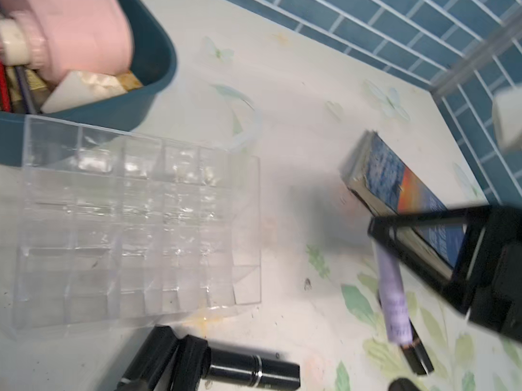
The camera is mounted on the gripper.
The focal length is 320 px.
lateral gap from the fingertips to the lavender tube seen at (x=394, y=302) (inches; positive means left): -3.2
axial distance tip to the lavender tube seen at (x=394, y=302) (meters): 0.096
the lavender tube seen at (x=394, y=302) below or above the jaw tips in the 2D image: above
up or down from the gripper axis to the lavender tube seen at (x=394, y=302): down
